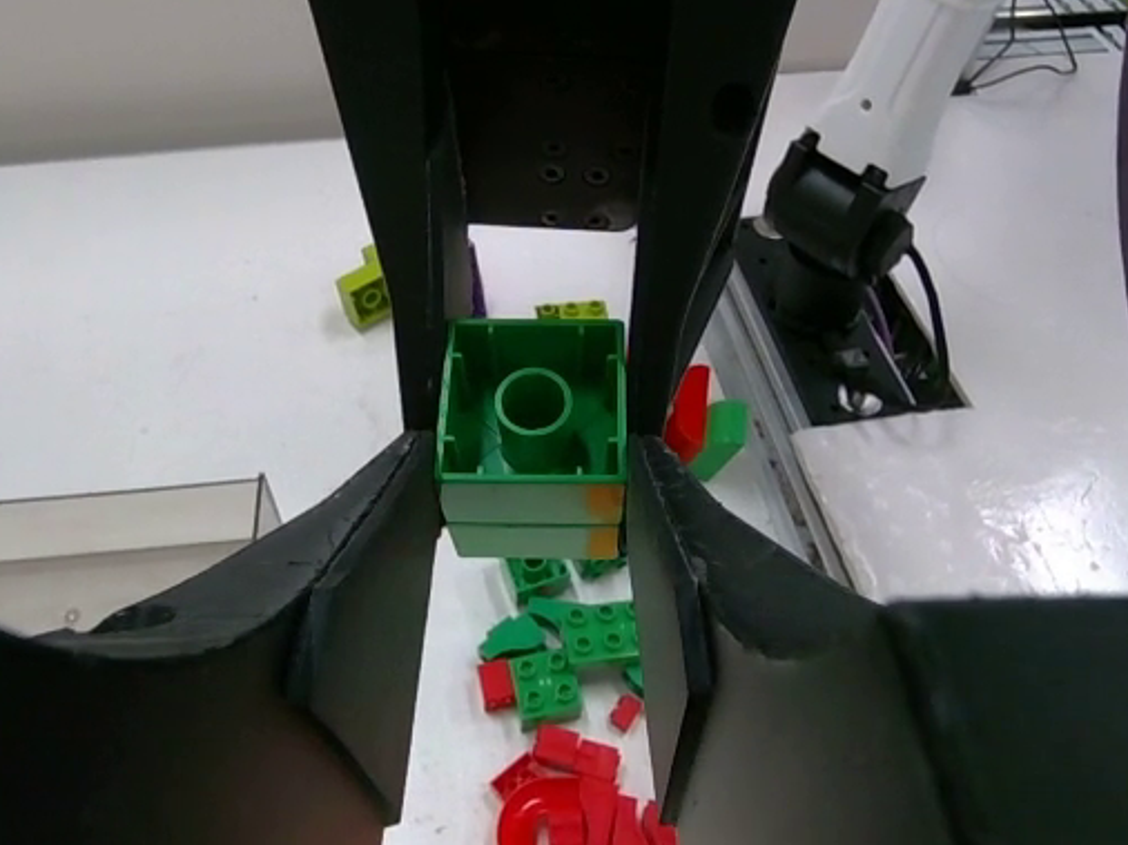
Measured across, the green brick at pixel (547, 690) comes to 3.1 cm.
The green brick at pixel (547, 690) has a depth from the camera of 43.7 cm.
